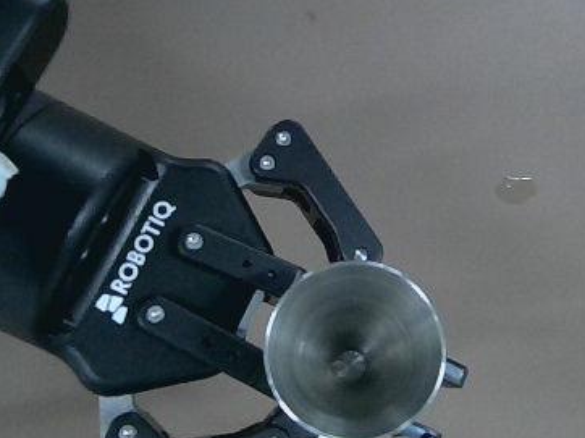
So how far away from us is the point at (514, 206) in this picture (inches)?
19.0
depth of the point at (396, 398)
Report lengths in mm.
211
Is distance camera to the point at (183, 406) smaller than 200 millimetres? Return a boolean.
False
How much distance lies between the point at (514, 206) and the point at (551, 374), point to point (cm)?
11.2
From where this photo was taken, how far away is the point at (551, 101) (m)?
0.513
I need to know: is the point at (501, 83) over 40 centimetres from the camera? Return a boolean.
True
